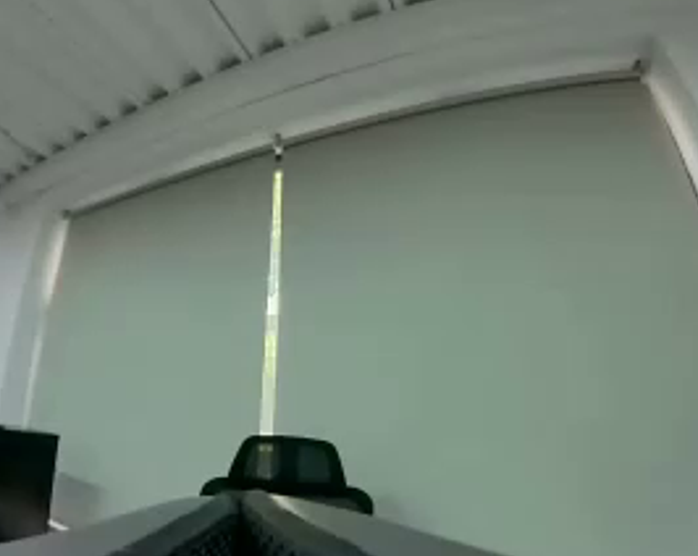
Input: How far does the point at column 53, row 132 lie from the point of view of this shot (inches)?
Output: 88.0in
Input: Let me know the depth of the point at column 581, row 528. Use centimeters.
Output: 121.3cm
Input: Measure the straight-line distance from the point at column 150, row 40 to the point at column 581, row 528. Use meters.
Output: 2.895m
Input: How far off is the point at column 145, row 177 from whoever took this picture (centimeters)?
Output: 231.5cm
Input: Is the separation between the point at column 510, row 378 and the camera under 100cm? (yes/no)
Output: no
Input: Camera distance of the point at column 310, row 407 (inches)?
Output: 63.3in
